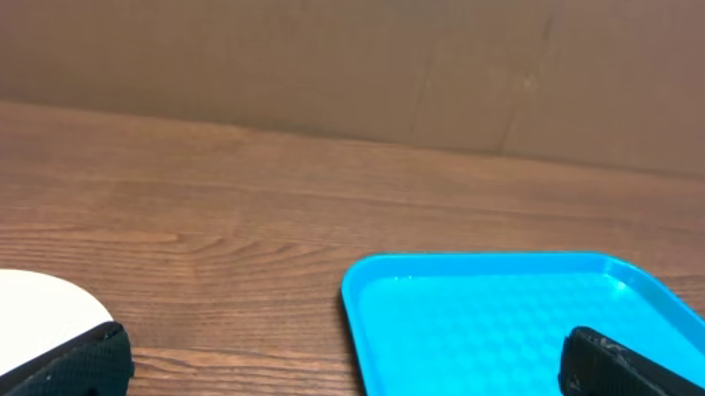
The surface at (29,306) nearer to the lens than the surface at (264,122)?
Yes
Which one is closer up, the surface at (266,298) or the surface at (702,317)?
The surface at (266,298)
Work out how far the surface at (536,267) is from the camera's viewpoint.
About 415 millimetres
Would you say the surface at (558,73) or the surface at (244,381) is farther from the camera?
The surface at (558,73)
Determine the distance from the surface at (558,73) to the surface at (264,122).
About 407 millimetres
